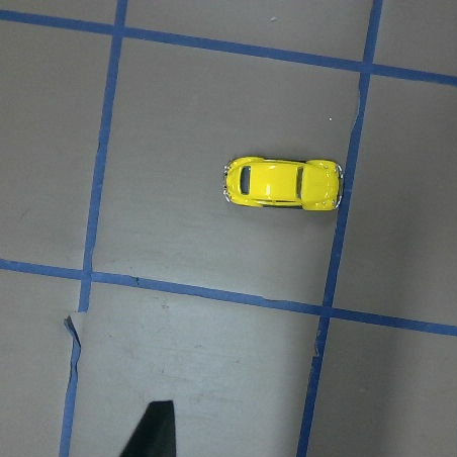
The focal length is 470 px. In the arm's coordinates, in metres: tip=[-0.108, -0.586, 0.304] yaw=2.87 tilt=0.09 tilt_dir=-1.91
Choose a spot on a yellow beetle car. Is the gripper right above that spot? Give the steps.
Yellow beetle car: at (256, 181)
Spot straight below the gripper: (291, 293)
Gap right in the image ≈ -0.030 m
Gap up in the image ≈ 0.108 m
Image right, in the arm's axes = (cos(yaw), sin(yaw)) = (cos(2.87), sin(2.87)) = (-0.963, 0.268)
Image up, in the arm's axes = (-sin(yaw), cos(yaw)) = (-0.268, -0.963)
Move = gap right * image right + gap up * image up = -0.030 * (-0.963, 0.268) + 0.108 * (-0.268, -0.963) = (0.000, -0.112) m
New position = tip + move = (-0.108, -0.586) + (0.000, -0.112) = (-0.108, -0.698) m
Distance to move = sqrt(0.000^2 + (-0.112)^2) = 0.112 m
Lined up (within 0.02 m)? 0.112 >= 0.02, so no
